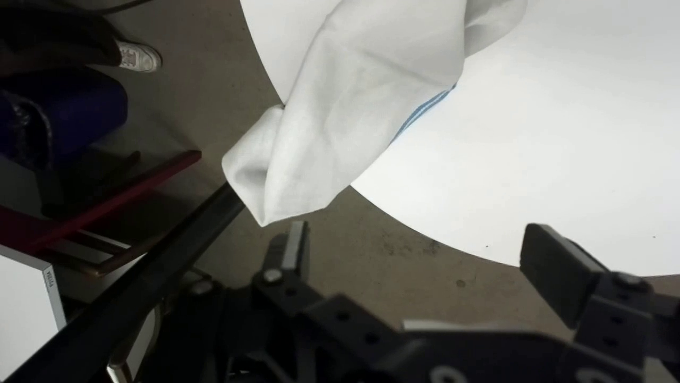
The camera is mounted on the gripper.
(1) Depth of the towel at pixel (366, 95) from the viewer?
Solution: 29.3 centimeters
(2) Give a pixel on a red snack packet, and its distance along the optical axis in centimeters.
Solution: No red snack packet in view, so I can't say.
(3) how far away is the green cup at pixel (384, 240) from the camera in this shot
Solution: There isn't a green cup in this view.
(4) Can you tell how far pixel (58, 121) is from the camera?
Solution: 117.1 centimeters
